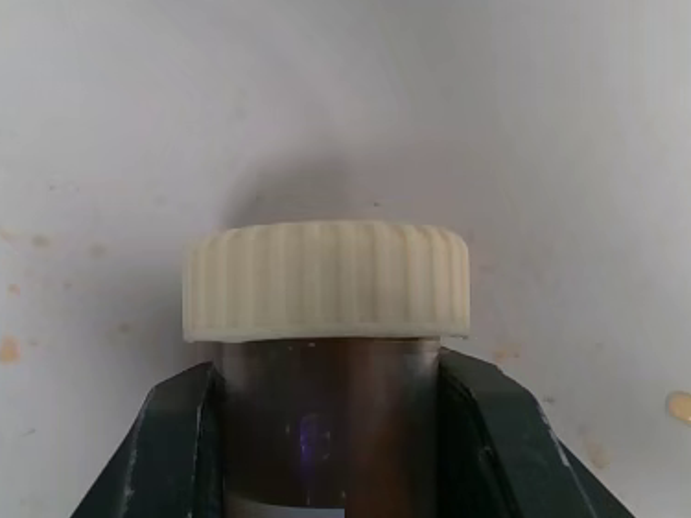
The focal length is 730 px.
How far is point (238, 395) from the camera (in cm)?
8.3
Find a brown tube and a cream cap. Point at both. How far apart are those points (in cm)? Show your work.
Brown tube: pixel (328, 424), depth ~ 7.8 cm
Cream cap: pixel (328, 279), depth ~ 7.8 cm
Gap across the image ~ 1.6 cm
Depth gap = 7.8 - 7.8 = 0.0 cm
Straight-line distance = sqrt(gap across the image**2 + depth gap**2) = sqrt(1.6**2 + 0.0**2) = 1.6 cm
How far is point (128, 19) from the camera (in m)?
0.11
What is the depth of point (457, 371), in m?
0.09
